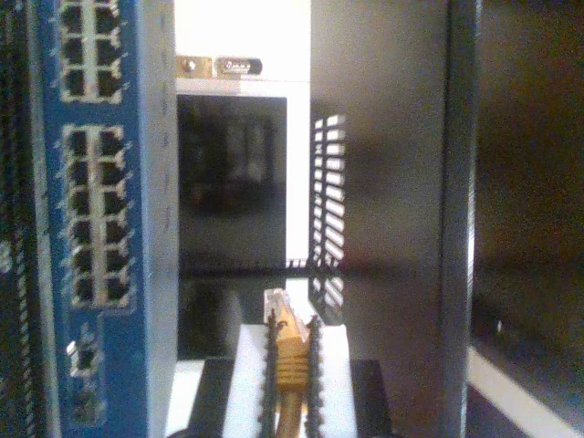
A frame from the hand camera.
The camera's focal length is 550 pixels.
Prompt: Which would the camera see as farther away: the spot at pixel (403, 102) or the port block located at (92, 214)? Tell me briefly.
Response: The spot at pixel (403, 102) is further.

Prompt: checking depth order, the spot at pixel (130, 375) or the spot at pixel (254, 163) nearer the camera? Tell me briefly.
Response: I'd say the spot at pixel (130, 375).

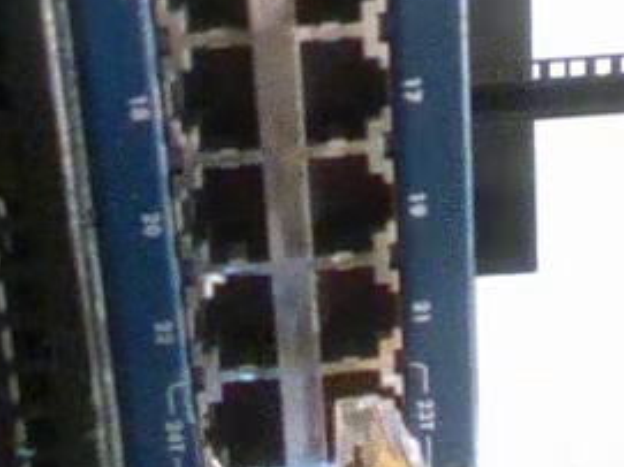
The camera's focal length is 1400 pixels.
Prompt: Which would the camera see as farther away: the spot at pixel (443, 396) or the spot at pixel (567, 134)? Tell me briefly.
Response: The spot at pixel (567, 134) is further.

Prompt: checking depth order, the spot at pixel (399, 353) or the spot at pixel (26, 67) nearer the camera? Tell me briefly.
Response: I'd say the spot at pixel (26, 67).

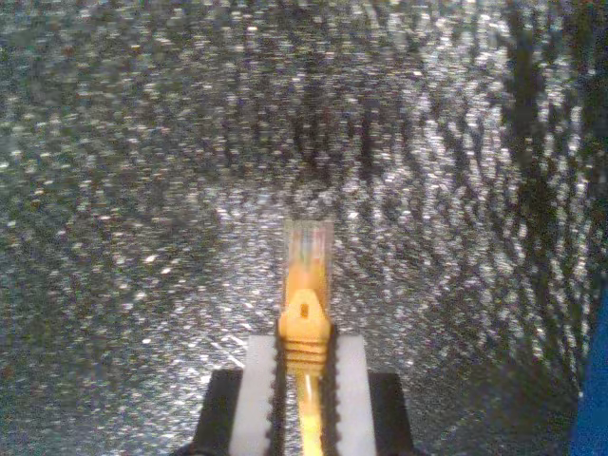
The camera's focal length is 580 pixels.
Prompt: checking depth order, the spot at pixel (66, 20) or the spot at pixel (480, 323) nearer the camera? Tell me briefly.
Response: I'd say the spot at pixel (66, 20).

